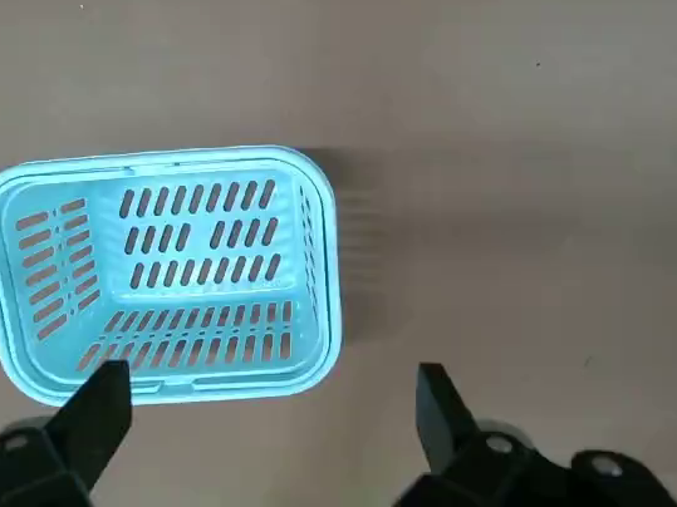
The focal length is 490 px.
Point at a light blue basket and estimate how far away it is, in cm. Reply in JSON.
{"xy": [184, 265], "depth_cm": 62.2}
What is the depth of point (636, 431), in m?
0.671
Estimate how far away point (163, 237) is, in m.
0.614
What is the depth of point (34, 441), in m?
0.097
